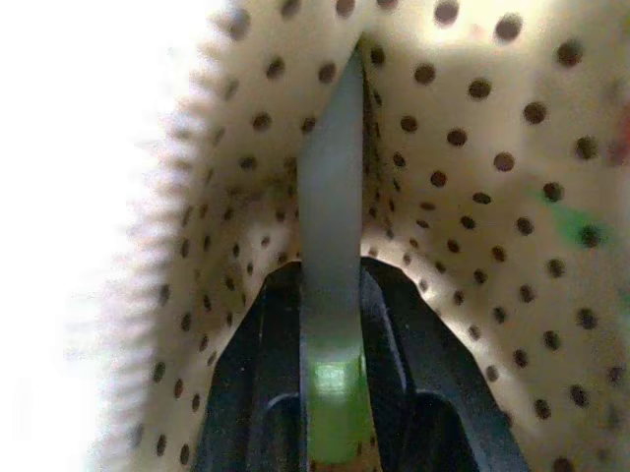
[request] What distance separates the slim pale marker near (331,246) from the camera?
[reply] 0.083 m
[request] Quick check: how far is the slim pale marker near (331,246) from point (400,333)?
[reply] 0.025 m
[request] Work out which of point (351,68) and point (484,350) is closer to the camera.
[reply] Point (351,68)
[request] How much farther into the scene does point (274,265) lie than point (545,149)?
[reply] 0.044 m
